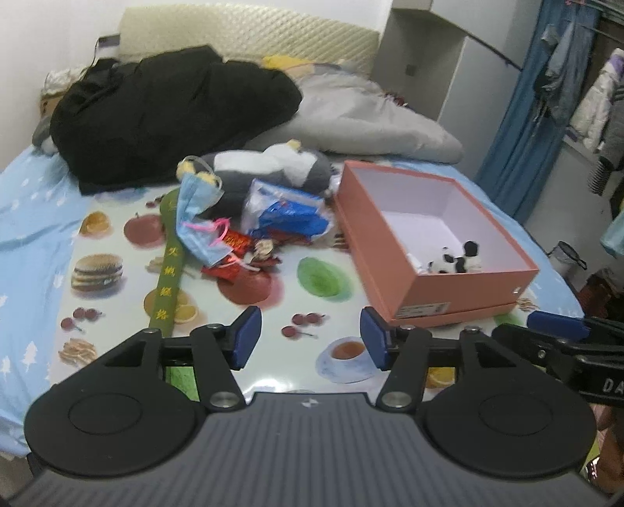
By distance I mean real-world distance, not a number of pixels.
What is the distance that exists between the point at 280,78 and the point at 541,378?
2.570ft

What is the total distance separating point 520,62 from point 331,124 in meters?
2.198

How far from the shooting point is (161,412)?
0.050m

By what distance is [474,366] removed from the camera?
0.069 metres

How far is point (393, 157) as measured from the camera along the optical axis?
3.297ft

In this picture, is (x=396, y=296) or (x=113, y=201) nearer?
(x=396, y=296)

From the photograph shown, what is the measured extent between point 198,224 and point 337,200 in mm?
311

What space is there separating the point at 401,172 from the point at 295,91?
1.162 feet

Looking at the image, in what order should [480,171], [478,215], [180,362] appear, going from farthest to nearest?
[480,171] → [478,215] → [180,362]

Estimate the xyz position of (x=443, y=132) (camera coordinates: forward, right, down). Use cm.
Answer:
(112.1, 57.5, -49.7)

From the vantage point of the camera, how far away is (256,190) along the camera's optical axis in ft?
1.614

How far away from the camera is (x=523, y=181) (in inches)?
74.93

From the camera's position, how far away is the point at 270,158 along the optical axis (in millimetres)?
571

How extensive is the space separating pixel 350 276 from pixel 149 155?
49.3cm

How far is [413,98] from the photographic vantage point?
6.796 ft

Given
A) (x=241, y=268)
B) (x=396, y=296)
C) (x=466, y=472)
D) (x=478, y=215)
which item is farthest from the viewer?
(x=478, y=215)

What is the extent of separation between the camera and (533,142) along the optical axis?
173.0 cm

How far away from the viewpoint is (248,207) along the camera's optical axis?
0.483m

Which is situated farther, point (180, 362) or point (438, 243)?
point (438, 243)

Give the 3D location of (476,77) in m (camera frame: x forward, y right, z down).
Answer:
(1.651, 1.229, -1.261)

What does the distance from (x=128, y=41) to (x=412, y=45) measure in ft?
6.887

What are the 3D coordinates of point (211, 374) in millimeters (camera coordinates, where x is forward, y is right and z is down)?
(70, -27, 35)

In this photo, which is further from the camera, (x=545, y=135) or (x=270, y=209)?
(x=545, y=135)
